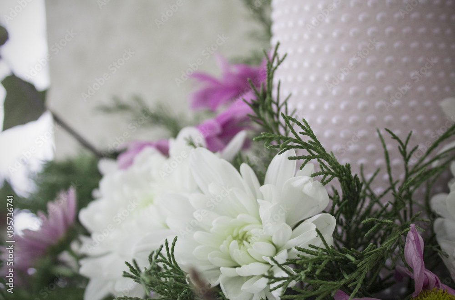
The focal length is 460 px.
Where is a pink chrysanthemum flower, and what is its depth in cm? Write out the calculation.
Location: (226, 84)
Endpoints: (191, 99), (265, 67)
Apparent span = √((265 - 191)² + (99 - 67)²) = 81 px
Real span ≈ 3.9 cm
Depth = focal length × real span / apparent span = 460 × 3.9 / 81 = 22.1 cm
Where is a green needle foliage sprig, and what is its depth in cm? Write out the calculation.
Location: (148, 114)
Endpoints: (100, 105), (186, 124)
Apparent span = √((186 - 100)² + (124 - 105)²) = 88 px
Real span ≈ 4.7 cm
Depth = focal length × real span / apparent span = 460 × 4.7 / 88 = 24.6 cm
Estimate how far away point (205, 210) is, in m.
0.142
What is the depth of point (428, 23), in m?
0.164
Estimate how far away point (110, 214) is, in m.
0.179
